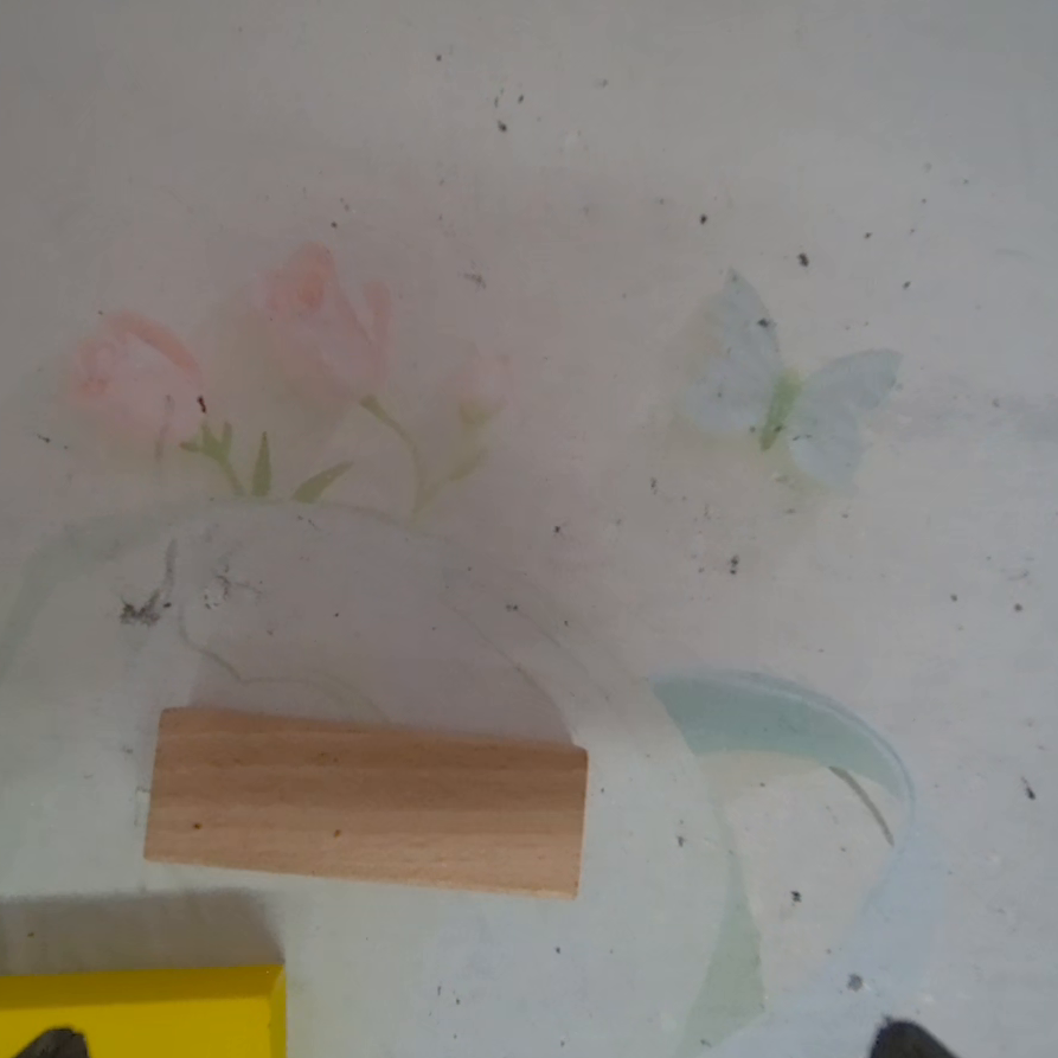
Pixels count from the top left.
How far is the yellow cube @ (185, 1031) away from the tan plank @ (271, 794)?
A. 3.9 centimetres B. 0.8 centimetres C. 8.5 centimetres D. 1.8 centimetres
A
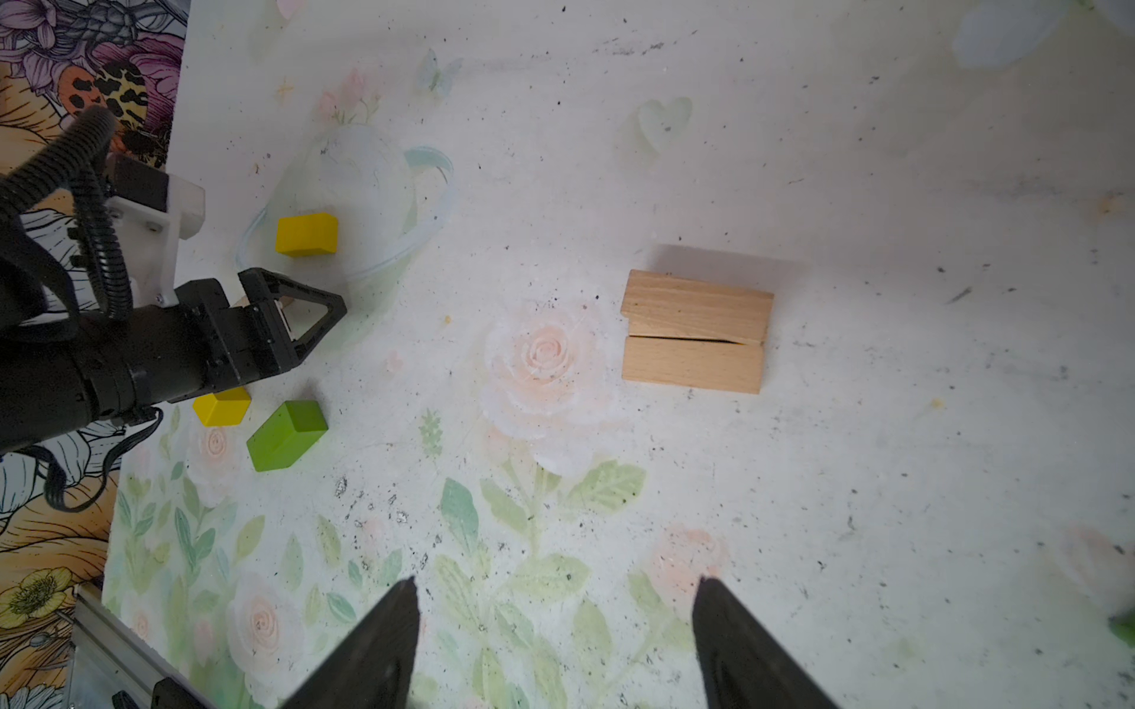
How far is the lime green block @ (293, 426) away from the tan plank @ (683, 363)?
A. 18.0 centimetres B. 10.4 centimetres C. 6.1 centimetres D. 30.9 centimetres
D
